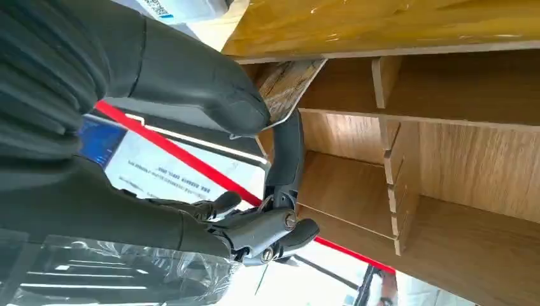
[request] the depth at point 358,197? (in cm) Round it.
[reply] 24
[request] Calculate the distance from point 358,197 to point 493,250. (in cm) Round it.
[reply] 10
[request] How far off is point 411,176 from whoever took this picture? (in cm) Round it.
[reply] 20
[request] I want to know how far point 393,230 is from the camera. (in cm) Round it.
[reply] 20
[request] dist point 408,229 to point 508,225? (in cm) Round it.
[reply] 7
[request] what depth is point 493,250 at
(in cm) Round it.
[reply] 20
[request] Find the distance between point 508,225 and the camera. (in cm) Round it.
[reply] 20
